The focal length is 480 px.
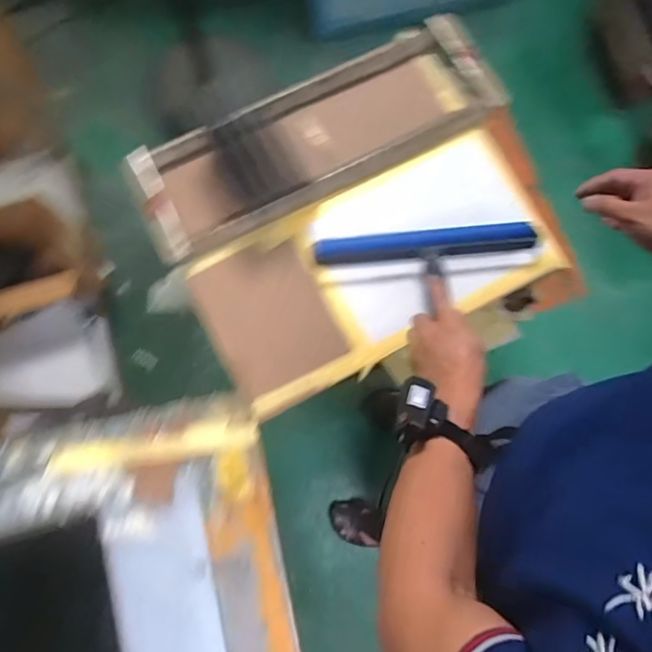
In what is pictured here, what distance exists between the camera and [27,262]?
3.831ft

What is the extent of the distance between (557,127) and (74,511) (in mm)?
1785

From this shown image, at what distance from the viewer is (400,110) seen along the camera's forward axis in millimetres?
756

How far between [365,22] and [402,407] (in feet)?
5.68

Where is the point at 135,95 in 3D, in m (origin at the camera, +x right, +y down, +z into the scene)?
(-0.577, -0.697, 1.429)

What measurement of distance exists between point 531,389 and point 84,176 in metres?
1.44

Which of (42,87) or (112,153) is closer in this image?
(42,87)

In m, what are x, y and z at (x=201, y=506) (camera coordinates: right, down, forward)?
(-0.139, 0.201, 0.532)

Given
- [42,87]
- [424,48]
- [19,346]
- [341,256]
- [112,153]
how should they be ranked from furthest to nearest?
[112,153], [42,87], [19,346], [424,48], [341,256]

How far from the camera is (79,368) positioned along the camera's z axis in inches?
47.39

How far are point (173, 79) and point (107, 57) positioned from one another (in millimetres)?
187

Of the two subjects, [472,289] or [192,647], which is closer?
[192,647]

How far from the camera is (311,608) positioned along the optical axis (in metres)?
1.33

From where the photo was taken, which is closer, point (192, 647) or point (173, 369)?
point (192, 647)

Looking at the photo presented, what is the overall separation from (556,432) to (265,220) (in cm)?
45.9

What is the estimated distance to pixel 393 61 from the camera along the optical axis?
74.6cm

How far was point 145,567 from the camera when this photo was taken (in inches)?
20.35

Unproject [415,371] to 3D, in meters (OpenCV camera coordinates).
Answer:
(0.104, 0.053, 0.562)

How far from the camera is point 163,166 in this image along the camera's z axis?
705mm

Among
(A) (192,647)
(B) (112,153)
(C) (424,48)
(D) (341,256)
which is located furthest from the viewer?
(B) (112,153)

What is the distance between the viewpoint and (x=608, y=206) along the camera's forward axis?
515 mm

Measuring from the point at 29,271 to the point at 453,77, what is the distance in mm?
1066

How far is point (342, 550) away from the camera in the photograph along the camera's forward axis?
1354mm
